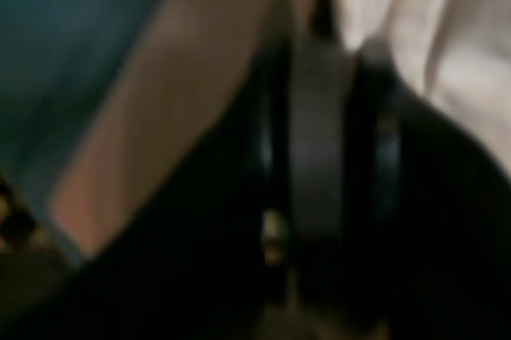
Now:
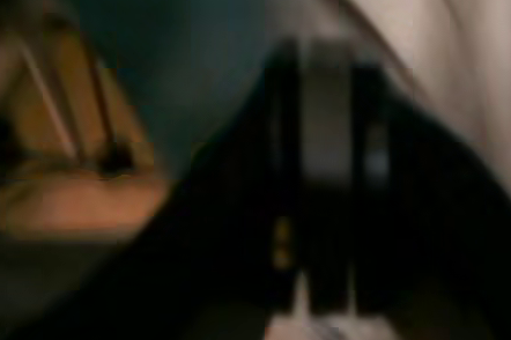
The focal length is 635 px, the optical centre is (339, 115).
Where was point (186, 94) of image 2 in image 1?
[7, 93]
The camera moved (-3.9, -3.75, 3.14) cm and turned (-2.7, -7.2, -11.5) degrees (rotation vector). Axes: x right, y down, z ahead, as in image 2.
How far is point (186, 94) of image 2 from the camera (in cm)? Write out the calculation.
Same point in image 1: (7, 93)
Lens distortion: small
With the camera's turn undone = (7, 93) rotated by (2.7, 7.2, 11.5) degrees = (114, 10)
Parallax in y = 10 − 94 = -84 px
Pixels from centre = 10 − 115 = -105 px
Depth = (focal length × move down − pixels from centre × move ahead) ÷ parallax = (635 × (-3.75) − (-105) × 3.14) ÷ (-84) = (-2381.25 − (-329.7)) ÷ (-84) = -2051.55 ÷ (-84) = 24.4 cm
